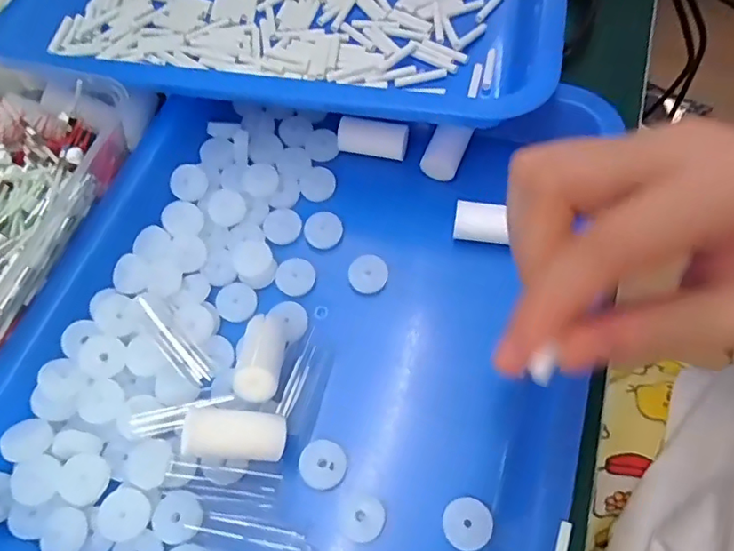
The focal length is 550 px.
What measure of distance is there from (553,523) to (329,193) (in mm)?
207

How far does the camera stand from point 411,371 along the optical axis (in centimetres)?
27.7

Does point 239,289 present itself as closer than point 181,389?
No

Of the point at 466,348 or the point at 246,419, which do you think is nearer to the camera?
the point at 246,419

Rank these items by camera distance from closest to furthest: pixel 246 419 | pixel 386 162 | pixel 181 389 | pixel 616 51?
pixel 246 419 < pixel 181 389 < pixel 386 162 < pixel 616 51

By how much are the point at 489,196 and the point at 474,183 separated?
1.2 cm

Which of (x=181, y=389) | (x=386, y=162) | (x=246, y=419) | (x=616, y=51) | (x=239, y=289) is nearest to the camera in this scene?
(x=246, y=419)

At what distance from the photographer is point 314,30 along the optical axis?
1.134 ft

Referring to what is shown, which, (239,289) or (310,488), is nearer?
(310,488)

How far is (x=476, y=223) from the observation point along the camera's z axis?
0.971 ft

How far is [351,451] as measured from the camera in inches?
10.13

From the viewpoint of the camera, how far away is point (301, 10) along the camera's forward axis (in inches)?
14.01

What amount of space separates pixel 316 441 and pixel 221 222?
0.135 m

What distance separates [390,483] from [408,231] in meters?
0.136

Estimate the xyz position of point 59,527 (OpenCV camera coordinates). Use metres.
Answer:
(-0.133, 0.109, 0.241)

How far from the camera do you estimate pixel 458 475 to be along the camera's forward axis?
0.834ft

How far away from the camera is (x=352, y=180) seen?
333 mm

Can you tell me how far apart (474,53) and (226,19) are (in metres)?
0.160

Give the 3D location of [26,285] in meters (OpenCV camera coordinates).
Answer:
(-0.164, 0.005, 0.267)

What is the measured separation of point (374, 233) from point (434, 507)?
14.6cm

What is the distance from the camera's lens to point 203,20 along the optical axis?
358 millimetres

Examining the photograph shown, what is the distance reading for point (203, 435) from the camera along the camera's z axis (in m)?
0.228

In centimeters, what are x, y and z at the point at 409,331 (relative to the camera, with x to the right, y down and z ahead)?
(2.2, 2.9, 28.7)
